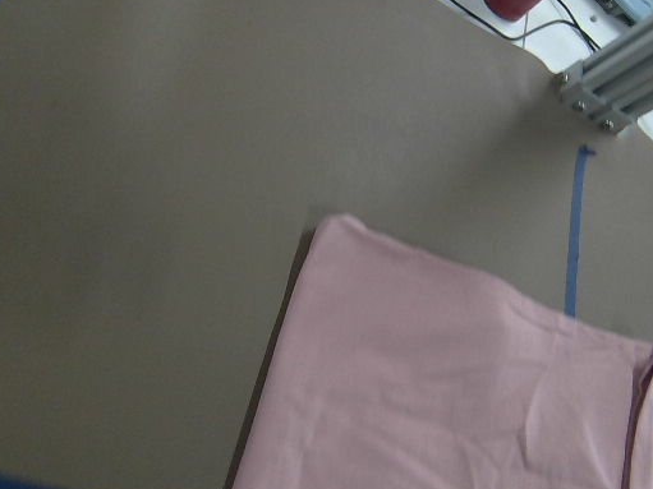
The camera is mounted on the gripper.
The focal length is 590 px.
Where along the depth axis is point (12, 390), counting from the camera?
Approximately 254 mm.

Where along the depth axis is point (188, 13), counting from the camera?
Approximately 349 mm.

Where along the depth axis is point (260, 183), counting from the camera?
Approximately 336 mm.

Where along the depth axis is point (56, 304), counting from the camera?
Approximately 272 mm.

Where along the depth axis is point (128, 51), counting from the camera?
Approximately 325 mm.

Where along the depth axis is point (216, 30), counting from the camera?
Approximately 355 mm.

